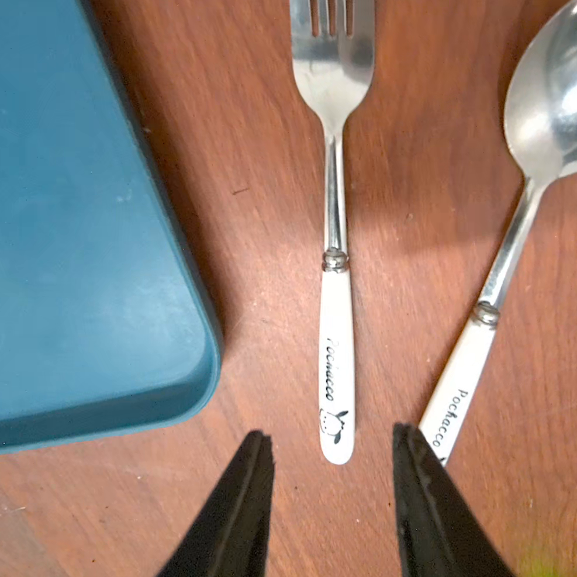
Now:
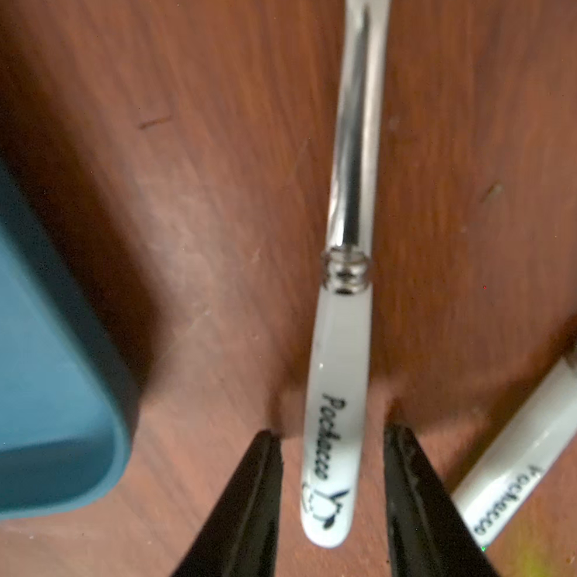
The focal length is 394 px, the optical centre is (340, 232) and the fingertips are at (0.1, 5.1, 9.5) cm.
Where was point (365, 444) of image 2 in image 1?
[356, 374]
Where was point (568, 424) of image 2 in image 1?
[476, 358]
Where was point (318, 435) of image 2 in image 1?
[326, 367]
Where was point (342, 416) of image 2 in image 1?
[339, 353]
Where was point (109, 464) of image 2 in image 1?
[203, 390]
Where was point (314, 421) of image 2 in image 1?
[323, 357]
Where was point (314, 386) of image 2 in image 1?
[322, 332]
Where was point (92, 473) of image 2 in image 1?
[190, 398]
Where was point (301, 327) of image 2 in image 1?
[315, 298]
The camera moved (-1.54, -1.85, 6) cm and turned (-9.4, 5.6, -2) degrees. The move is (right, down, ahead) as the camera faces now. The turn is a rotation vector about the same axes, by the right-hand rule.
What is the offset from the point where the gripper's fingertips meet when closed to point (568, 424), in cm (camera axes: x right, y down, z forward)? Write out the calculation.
In image 1: (476, 358)
Lens distortion: small
Corrected for the turn = (476, 358) rotated by (9.4, -5.6, 2) degrees = (427, 291)
Disparity in x = 427 − 568 = -141 px
Pixels from centre = 427 − 340 = 87 px
Depth = (focal length × move right − pixels from centre × move ahead) / disparity = (394 × (-1.54) − 87 × 6) / (-141) = (-606.76 − 522) / (-141) = -1128.76 / (-141) = 8.0 cm
Right of the camera ≈ 4.7 cm
Down from the camera ≈ 3.7 cm
Offset = (right, down, depth) − fingertips = (4.7, 3.7, 8.0) − (0.1, 5.1, 9.5) = (4.6, -1.4, -1.5) cm
Would closing now pinch that exact spot? no
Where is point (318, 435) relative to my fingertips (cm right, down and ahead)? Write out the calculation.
In image 1: (326, 367)
Lens distortion: small
Corrected for the turn = (326, 367) rotated by (9.4, -5.6, 2) degrees = (285, 298)
Disparity in y = 298 − 435 = -137 px
Pixels from centre = 298 − 232 = 66 px
Depth = (focal length × move down − pixels from centre × move ahead) / disparity = (394 × (-1.85) − 66 × 6) / (-137) = (-728.9 − 396) / (-137) = -1124.9 / (-137) = 8.2 cm
Right of the camera ≈ -0.4 cm
Down from the camera ≈ 3.9 cm
Offset = (right, down, depth) − fingertips = (-0.4, 3.9, 8.2) − (0.1, 5.1, 9.5) = (-0.5, -1.2, -1.3) cm
Would closing now pinch that exact spot? maybe
